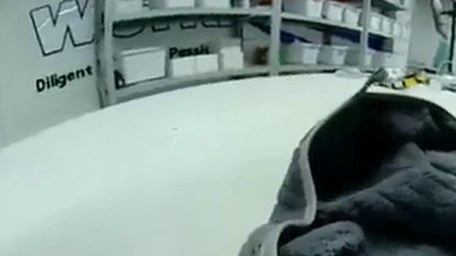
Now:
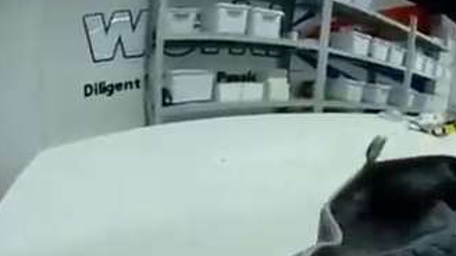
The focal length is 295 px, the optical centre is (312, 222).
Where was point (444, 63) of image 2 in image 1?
[401, 21]
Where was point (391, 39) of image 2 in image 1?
[345, 0]
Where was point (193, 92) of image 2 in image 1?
[146, 71]
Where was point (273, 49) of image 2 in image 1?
[224, 19]
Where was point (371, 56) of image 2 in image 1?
[326, 18]
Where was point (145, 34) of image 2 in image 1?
[93, 19]
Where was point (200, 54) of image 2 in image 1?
[151, 33]
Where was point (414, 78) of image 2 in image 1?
[371, 37]
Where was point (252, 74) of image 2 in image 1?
[204, 46]
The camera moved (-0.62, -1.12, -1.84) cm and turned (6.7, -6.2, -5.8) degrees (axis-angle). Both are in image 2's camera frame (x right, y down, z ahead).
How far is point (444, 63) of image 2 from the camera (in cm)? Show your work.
Same point in image 1: (401, 21)
Lens distortion: too large to triangulate
Depth ≈ 415.4 cm
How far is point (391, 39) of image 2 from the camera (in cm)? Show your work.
Same point in image 1: (345, 0)
Lens distortion: too large to triangulate
Depth ≈ 368.3 cm
